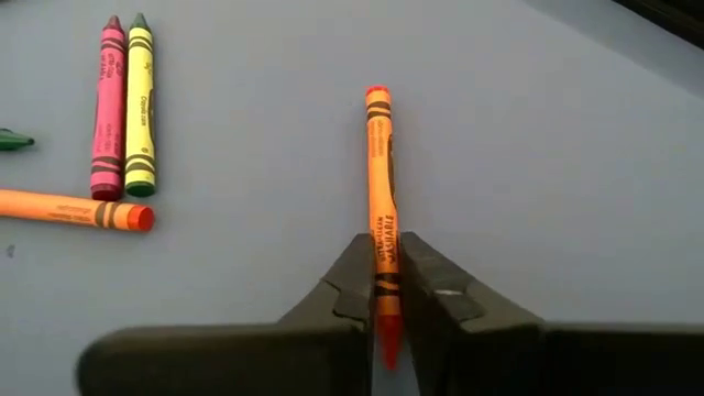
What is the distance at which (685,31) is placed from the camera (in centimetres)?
14.0

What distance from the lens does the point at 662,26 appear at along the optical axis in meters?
0.143

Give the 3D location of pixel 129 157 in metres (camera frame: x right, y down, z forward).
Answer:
(-0.073, -0.013, 0.117)

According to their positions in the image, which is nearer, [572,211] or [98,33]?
[572,211]

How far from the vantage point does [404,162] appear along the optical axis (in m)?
0.121

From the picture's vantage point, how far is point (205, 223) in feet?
0.376

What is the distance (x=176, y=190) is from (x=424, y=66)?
10.2cm

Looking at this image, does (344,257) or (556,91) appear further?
(556,91)

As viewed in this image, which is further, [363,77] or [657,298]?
[363,77]

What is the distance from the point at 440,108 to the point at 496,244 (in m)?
0.053

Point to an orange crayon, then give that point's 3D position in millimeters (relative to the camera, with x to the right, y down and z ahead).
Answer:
(382, 177), at (10, -6, 110)

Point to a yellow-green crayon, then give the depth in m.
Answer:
(141,108), 0.127 m

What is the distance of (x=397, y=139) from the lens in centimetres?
12.5

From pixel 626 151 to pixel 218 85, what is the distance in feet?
0.488

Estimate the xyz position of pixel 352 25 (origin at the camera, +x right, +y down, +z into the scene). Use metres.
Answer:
(0.001, -0.072, 0.150)

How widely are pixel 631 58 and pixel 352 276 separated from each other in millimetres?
142

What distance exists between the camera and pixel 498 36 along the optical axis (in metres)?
0.144

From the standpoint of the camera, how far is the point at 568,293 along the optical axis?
0.101 meters

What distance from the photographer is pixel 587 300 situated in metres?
0.100
